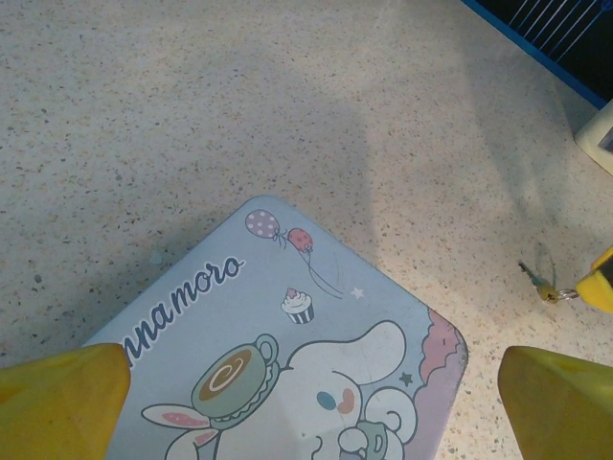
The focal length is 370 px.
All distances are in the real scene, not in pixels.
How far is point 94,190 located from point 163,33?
0.682 feet

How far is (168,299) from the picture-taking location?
14.7 cm

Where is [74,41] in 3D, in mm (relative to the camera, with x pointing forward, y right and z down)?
(328, -207, -167)

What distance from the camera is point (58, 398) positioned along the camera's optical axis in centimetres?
7.0

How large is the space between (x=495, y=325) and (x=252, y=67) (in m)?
0.322

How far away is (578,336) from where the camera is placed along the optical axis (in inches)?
11.46

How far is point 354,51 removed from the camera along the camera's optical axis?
1.474 feet

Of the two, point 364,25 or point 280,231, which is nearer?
point 280,231

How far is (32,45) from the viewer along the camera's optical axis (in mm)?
312

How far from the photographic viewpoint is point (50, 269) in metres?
0.215

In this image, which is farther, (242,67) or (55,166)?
(242,67)

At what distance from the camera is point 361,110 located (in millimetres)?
384

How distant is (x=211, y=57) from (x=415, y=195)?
24.1 centimetres

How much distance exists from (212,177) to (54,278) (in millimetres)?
123

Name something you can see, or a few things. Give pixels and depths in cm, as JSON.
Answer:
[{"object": "lilac tin", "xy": [192, 332], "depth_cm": 14.3}]

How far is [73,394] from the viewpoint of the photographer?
0.074m

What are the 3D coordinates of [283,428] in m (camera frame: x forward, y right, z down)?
(0.133, -0.008, 0.071)

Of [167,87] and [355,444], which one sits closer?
[355,444]
